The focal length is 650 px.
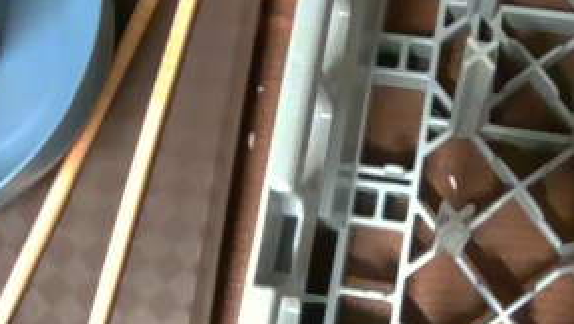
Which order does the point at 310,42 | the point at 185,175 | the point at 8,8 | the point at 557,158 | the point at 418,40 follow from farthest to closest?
the point at 8,8 > the point at 185,175 > the point at 418,40 > the point at 557,158 > the point at 310,42

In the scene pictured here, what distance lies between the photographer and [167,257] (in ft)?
0.995

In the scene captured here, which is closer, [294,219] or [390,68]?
[294,219]

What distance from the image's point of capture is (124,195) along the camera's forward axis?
314 millimetres

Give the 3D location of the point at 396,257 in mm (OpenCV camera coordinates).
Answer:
(49, 42, 281)

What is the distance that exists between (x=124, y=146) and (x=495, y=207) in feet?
0.575

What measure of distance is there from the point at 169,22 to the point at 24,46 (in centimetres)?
7.1

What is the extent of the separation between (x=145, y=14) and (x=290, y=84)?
14.9cm

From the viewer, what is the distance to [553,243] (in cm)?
25.7

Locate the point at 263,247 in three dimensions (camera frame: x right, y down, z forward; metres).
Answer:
(-0.007, 0.026, 0.198)

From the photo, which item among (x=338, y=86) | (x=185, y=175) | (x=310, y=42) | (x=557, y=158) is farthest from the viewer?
(x=185, y=175)

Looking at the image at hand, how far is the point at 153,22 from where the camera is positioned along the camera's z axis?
331 millimetres

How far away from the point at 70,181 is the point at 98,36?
0.249 ft

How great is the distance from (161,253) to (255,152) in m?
0.063

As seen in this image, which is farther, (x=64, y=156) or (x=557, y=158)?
(x=64, y=156)

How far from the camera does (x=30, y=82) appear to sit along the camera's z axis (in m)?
0.334

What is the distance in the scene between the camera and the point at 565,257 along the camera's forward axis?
0.245 metres

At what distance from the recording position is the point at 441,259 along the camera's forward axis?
0.278 meters

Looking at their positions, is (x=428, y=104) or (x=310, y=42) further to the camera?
(x=428, y=104)

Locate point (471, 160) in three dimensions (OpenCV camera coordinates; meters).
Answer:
(0.084, -0.001, 0.285)

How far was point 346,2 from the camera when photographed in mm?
241

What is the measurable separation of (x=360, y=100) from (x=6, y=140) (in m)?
0.171

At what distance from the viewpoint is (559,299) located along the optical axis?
10.41 inches
